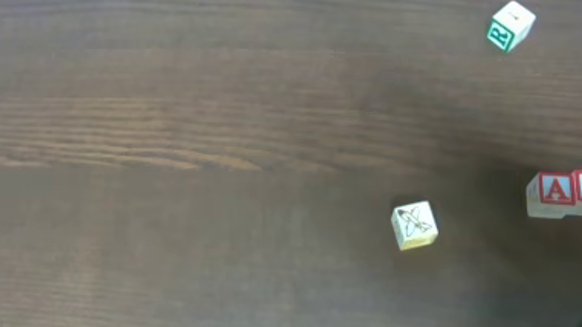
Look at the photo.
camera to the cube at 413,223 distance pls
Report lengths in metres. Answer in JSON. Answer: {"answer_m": 0.42}
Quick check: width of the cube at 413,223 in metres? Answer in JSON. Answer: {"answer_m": 0.03}
